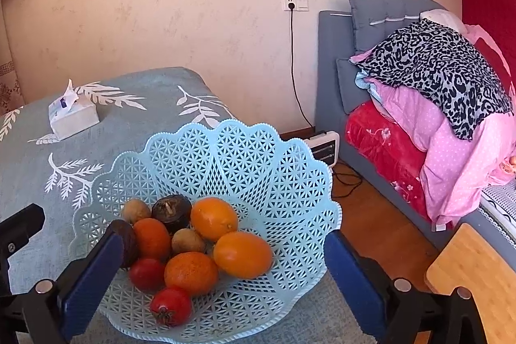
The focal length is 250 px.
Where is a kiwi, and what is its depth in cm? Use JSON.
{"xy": [186, 241], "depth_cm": 19.1}
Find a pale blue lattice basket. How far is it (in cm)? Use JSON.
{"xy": [272, 180], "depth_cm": 23.3}
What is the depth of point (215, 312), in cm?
15.3
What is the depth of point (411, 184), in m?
0.911
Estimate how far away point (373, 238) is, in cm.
98.2
